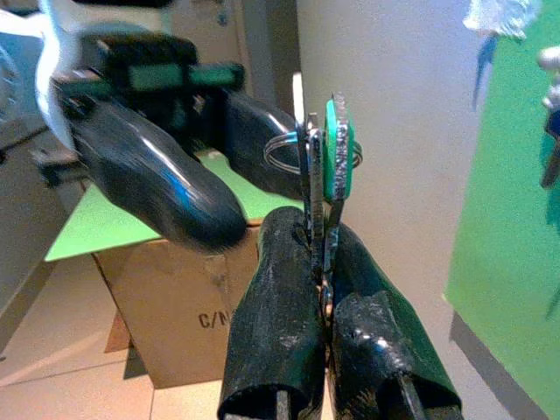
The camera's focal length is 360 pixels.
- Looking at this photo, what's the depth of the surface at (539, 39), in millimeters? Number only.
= 212
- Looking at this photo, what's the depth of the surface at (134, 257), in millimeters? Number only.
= 797
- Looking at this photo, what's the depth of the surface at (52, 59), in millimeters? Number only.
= 138
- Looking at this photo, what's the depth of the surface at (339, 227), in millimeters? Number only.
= 82
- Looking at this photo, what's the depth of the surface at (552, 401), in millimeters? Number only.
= 241
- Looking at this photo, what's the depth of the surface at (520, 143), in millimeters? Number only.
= 233
